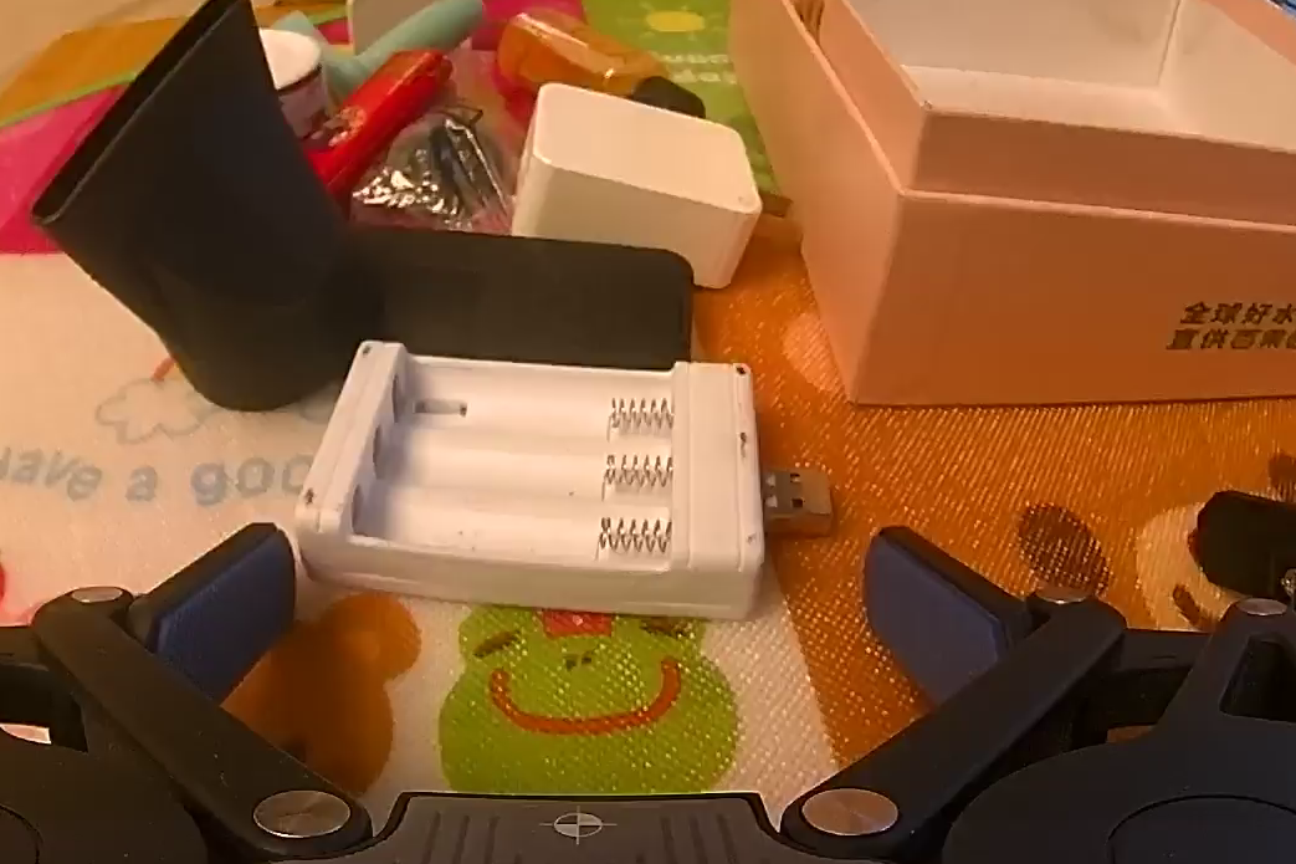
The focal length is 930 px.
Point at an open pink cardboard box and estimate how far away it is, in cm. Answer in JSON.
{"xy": [1182, 295], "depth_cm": 16.4}
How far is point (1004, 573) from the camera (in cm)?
15.2
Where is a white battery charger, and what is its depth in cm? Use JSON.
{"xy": [536, 481], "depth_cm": 15.8}
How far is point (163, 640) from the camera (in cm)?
9.0
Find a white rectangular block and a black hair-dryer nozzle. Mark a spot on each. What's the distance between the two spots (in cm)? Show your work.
White rectangular block: pixel (635, 183), depth ≈ 20.2 cm
Black hair-dryer nozzle: pixel (200, 220), depth ≈ 15.2 cm
Gap in the image plane ≈ 7.9 cm
Depth gap = 20.2 - 15.2 = 5.0 cm
Straight-line distance = √(gap in the image plane² + depth gap²) = √(7.9² + 5.0²) = 9.3 cm
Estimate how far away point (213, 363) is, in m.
0.170
